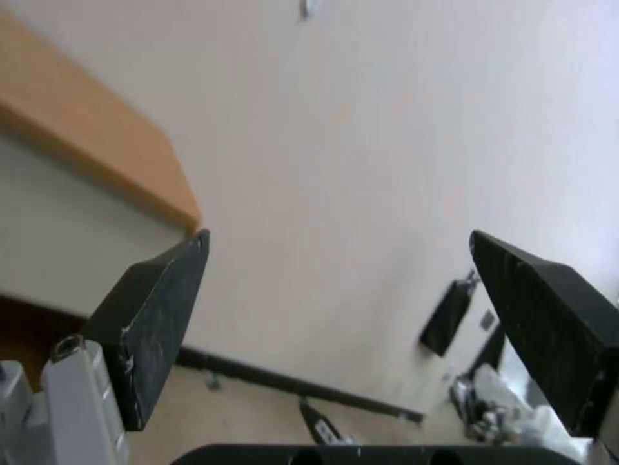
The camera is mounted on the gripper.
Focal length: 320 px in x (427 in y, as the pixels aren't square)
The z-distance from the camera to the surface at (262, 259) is ninety-three centimetres.
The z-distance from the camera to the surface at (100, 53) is fifty-seven centimetres.
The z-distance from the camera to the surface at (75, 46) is fifty-five centimetres.
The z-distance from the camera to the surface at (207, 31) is sixty-four centimetres.
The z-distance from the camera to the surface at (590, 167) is one hundred seventy-six centimetres.
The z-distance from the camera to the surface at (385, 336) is one hundred forty-one centimetres.
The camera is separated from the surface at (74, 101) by forty-one centimetres.
